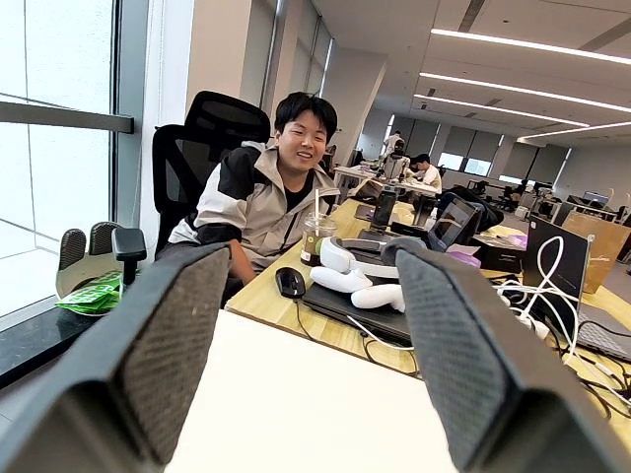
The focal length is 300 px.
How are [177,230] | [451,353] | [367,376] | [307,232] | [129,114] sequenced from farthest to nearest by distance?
[129,114]
[177,230]
[307,232]
[367,376]
[451,353]

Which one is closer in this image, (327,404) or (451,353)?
(451,353)

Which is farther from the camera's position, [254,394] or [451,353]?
[254,394]

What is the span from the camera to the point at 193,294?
2.89 inches

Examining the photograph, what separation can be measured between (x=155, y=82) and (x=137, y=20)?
25.9 cm

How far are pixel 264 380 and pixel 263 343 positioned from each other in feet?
0.269

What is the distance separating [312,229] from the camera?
2.670 feet

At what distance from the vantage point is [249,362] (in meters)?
0.447

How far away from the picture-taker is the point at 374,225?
1.397 m

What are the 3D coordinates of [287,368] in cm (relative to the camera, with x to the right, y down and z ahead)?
(-4.0, 18.8, 45.0)

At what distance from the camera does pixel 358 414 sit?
396mm

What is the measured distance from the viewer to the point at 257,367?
441mm

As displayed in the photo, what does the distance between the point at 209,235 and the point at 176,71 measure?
836 mm

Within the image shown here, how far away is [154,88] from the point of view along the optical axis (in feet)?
4.358

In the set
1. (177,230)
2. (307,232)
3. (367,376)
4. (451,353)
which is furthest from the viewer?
(177,230)

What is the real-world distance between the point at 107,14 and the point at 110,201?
2.797ft

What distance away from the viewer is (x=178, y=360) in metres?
0.067

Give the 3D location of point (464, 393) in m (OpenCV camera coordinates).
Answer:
(0.031, 0.030, 0.060)

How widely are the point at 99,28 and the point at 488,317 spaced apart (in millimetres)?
1873

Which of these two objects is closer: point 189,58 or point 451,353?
point 451,353

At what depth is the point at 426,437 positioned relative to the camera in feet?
1.248

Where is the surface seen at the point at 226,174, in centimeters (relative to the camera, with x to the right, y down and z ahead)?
(-28.8, -22.7, 98.4)

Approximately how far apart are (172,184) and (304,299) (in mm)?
769
